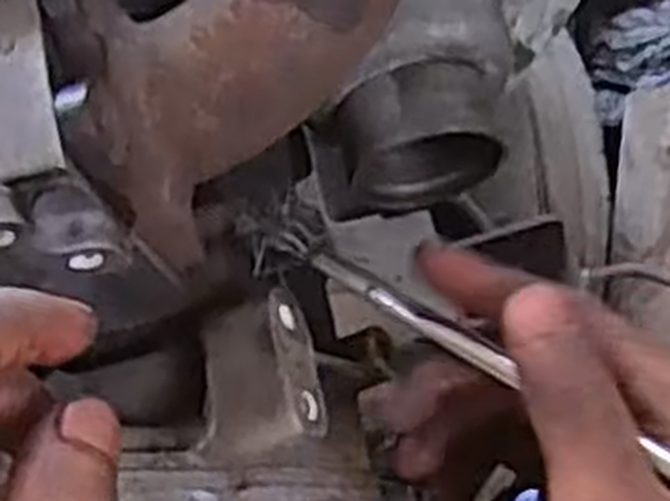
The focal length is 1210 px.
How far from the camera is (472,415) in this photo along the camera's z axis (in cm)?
32.7

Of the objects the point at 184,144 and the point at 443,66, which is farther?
the point at 443,66

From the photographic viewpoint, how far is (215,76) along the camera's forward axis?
0.313 meters

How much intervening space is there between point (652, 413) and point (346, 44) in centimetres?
12.5

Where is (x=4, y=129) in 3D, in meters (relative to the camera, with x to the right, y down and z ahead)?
(-0.076, -0.028, 0.286)

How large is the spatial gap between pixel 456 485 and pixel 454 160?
0.122 m

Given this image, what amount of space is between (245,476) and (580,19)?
0.663 metres

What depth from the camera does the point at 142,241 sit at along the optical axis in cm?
32.9

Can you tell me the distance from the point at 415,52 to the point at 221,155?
8.7 centimetres

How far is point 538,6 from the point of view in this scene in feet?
2.251

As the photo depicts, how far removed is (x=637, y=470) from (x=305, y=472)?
0.116 meters

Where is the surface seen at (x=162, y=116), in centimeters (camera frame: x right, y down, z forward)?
(-4.4, -3.4, 31.4)

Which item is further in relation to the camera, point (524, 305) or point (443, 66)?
point (443, 66)

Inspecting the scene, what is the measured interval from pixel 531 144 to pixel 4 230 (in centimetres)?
49.1

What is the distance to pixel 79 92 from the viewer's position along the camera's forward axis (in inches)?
11.44

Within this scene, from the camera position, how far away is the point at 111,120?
0.305 m

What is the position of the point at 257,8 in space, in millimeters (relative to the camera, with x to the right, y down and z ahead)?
(-19, -62, 316)

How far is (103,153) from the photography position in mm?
291

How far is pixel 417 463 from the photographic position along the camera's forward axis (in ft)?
1.094

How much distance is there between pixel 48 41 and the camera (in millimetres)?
296
